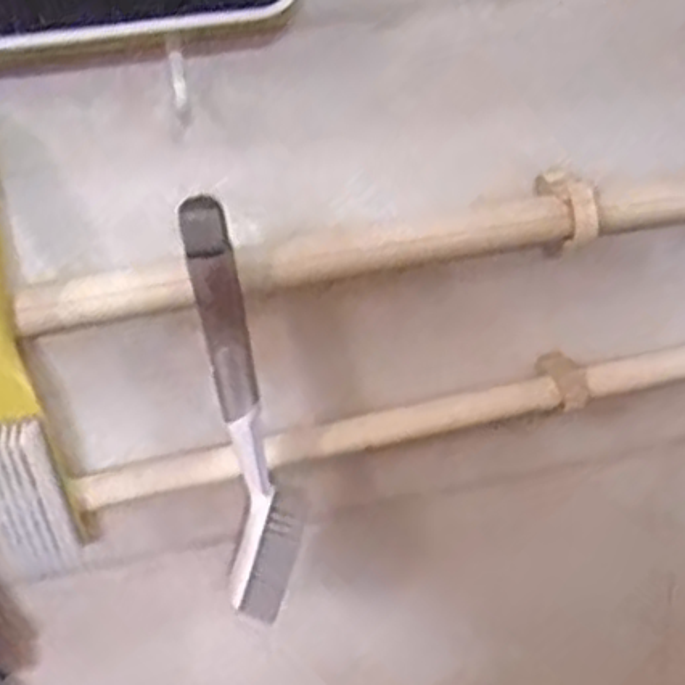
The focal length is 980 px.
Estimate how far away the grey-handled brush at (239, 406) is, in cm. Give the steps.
Opposite edges: (214, 197), (274, 620)
Actual span across the view ≈ 22.1 cm
Span in pixels = √((274 − 214)² + (620 − 197)²) = 427 px
Depth = focal length × actual span ÷ span in pixels = 980 × 22.1 ÷ 427 = 50.7 cm
